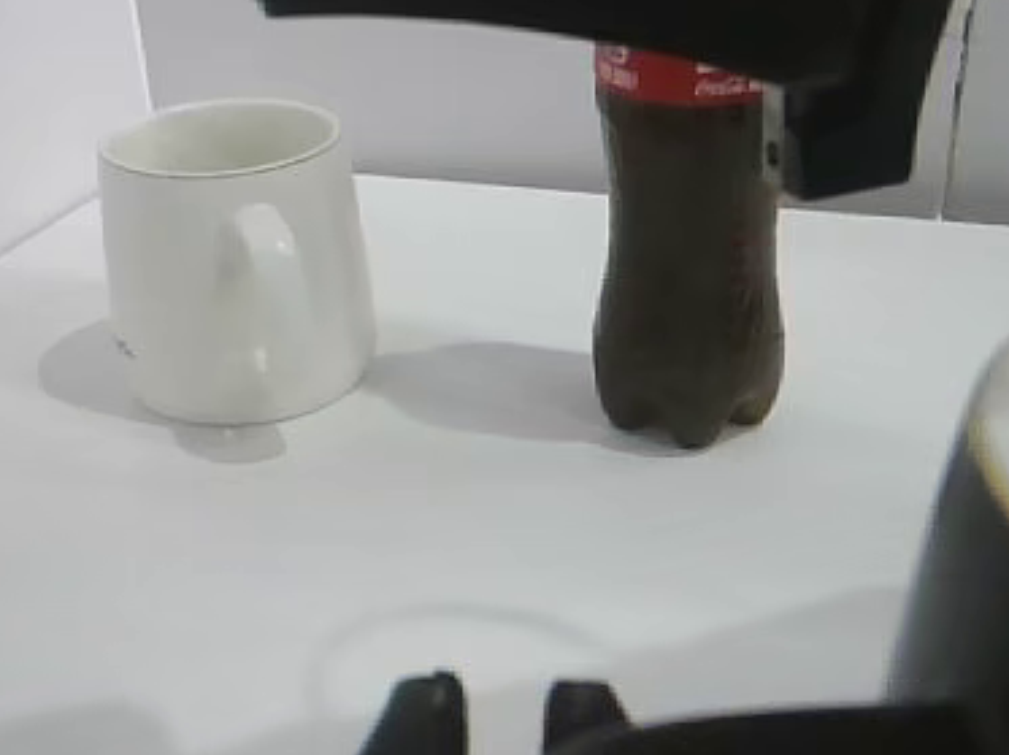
- If the robot pushed the white mug sideways toward the cola bottle at (688, 250), would it push to the left or right, as seen by the camera?
- Right.
- If the image were wrongly displayed as its mirror image, which way would one look from the cola bottle at (688, 250) to find the white mug, right or left?
- Right.
